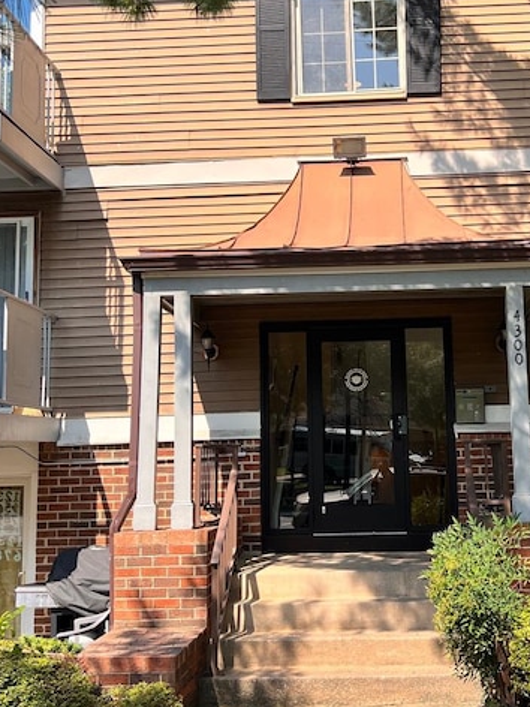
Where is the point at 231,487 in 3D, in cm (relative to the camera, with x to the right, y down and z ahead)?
(-27, 109, 766)

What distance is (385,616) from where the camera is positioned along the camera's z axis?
6.97 meters

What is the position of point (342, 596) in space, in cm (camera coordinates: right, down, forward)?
(61, 190, 726)

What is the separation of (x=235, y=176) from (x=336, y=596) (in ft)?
14.0

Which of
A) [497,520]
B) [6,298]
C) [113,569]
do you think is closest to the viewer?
[497,520]

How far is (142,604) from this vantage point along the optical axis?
683 cm

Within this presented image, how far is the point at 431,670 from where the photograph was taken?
6408mm

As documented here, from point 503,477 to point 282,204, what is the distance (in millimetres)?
3245

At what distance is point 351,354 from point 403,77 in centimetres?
287

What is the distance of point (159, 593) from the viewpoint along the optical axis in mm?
6803

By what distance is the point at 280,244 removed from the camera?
25.4ft

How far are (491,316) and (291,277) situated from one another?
2361mm

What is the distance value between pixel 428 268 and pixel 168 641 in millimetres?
3429

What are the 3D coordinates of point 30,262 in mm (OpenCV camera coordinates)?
(-2317, -907, 9429)

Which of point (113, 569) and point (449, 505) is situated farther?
point (449, 505)

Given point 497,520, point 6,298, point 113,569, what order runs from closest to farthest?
point 497,520 < point 113,569 < point 6,298

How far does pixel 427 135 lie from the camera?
911 centimetres

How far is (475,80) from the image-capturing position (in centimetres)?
912

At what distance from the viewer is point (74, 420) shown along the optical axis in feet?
30.2

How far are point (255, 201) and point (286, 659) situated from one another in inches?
176

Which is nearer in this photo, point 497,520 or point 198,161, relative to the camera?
point 497,520

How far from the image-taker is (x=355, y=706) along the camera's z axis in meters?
6.16
